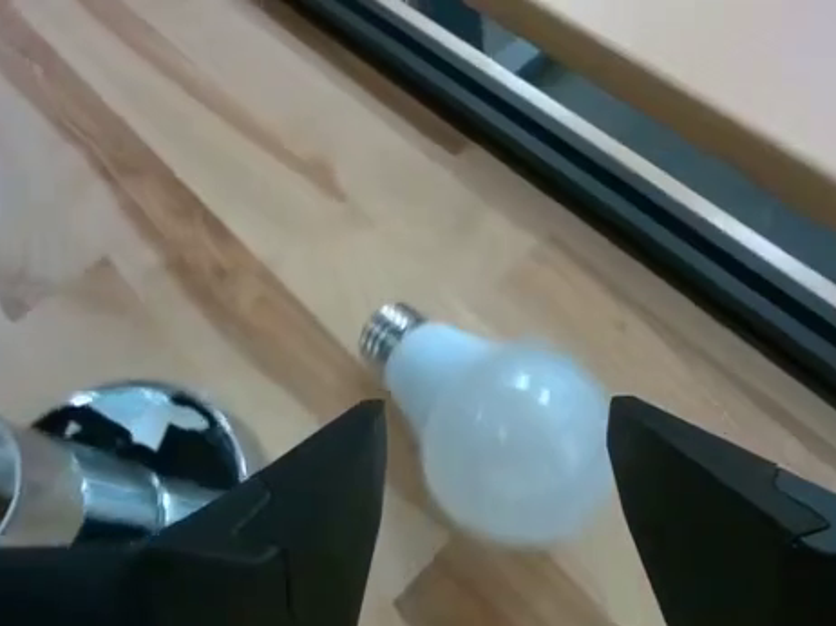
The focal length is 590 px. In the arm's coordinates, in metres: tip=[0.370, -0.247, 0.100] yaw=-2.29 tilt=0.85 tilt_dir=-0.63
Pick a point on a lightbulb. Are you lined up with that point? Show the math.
Lightbulb: at (502, 404)
Going straight down, the gripper lands at: (521, 489)
Gap right in the picture: about -0.004 m
Gap up in the picture: about 0.023 m
Picture right, in the arm's axes = (cos(yaw), sin(yaw)) = (cos(-2.29), sin(-2.29)) = (-0.659, -0.752)
Picture up, in the arm's axes = (-sin(yaw), cos(yaw)) = (0.752, -0.659)
Move = gap right * picture right + gap up * picture up = -0.004 * (-0.659, -0.752) + 0.023 * (0.752, -0.659) = (0.020, -0.012) m
Target = tip + move = (0.370, -0.247) + (0.020, -0.012) = (0.390, -0.259) m
Distance to move = sqrt(0.020^2 + (-0.012)^2) = 0.023 m
Lined up (within 0.02 m)? 0.023 >= 0.02, so no
